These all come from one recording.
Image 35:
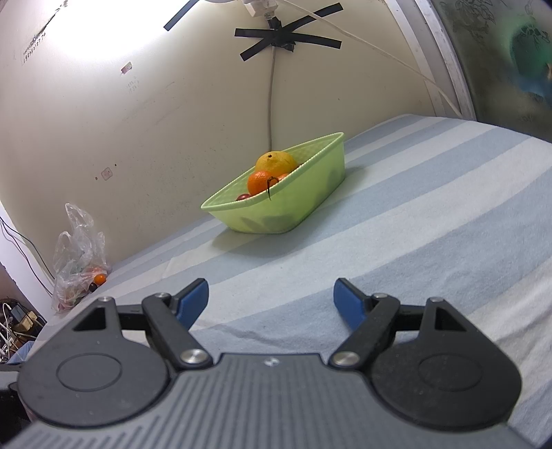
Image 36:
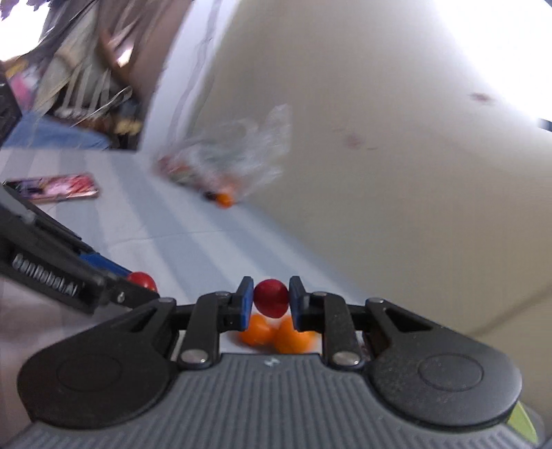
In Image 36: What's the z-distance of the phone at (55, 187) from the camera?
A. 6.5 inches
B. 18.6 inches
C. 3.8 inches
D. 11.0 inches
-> D.
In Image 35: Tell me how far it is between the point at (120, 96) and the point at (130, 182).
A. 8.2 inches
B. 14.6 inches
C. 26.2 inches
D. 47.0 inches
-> A.
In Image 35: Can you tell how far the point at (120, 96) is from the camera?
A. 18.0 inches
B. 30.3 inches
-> A.
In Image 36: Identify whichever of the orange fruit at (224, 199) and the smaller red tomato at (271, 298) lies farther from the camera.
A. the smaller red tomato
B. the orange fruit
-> B.
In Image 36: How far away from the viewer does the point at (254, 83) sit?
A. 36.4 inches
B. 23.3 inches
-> B.
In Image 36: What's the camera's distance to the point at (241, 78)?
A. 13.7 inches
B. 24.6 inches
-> B.
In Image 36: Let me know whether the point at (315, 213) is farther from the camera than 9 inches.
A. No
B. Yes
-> B.
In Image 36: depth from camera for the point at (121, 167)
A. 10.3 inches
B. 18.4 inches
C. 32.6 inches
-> B.
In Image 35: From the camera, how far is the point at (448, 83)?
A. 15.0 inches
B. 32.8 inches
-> A.
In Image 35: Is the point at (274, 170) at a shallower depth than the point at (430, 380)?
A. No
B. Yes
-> A.
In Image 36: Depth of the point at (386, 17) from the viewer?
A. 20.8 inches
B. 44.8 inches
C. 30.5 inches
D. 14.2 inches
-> D.
